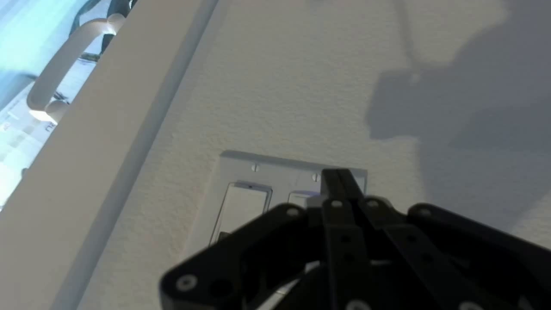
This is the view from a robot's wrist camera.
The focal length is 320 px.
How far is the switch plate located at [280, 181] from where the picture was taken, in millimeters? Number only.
233
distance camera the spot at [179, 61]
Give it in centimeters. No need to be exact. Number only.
30
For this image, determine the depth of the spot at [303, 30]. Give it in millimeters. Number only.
319
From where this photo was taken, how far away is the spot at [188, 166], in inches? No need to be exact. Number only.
10
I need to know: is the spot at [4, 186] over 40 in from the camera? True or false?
true
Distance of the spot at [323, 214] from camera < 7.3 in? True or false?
true
